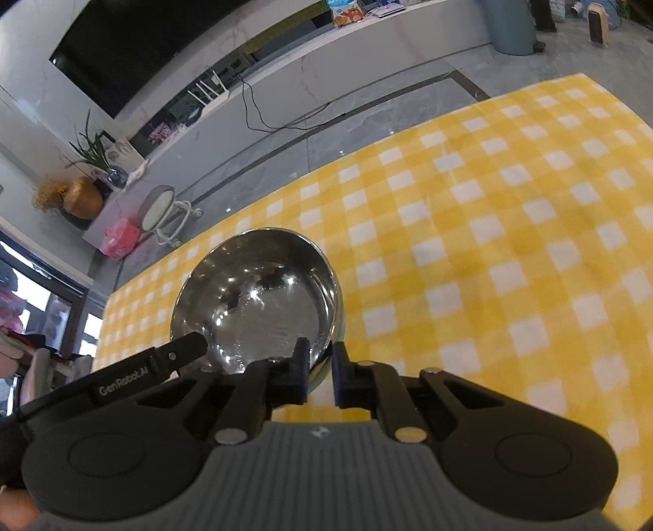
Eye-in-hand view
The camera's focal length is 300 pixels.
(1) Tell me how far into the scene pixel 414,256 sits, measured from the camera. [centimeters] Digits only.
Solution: 29.0
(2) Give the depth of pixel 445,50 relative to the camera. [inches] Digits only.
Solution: 43.0
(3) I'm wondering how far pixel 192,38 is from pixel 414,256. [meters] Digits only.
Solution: 1.572
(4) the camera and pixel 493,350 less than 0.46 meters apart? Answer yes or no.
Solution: yes
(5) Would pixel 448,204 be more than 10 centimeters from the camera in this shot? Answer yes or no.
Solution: yes
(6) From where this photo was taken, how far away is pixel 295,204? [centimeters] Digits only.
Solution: 42.3
